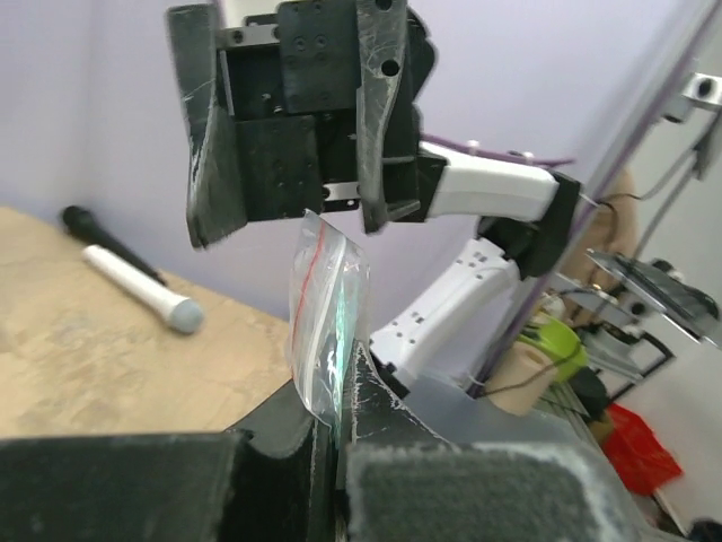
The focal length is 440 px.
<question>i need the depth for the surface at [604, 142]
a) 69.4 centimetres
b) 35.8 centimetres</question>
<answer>a) 69.4 centimetres</answer>
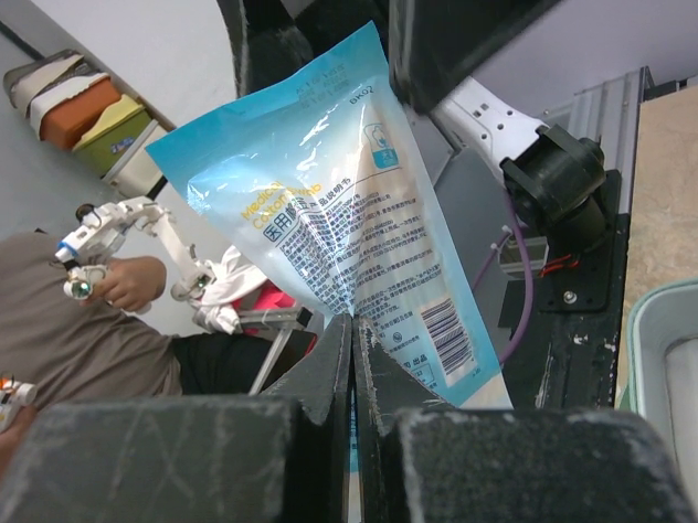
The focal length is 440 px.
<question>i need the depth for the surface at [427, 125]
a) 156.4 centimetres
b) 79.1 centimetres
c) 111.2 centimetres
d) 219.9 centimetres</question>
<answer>b) 79.1 centimetres</answer>
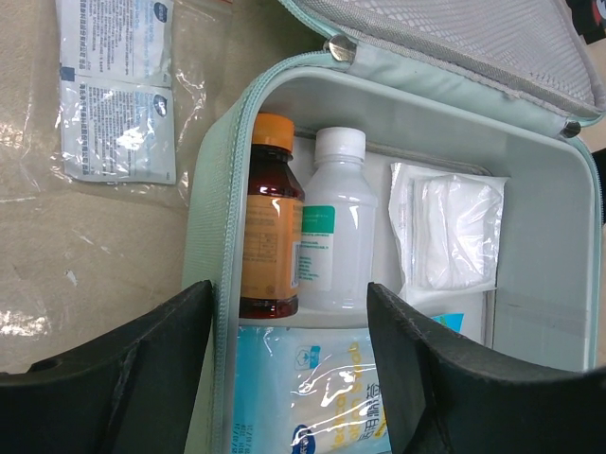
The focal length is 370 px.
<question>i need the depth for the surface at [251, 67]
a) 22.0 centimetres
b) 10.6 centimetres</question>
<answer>a) 22.0 centimetres</answer>
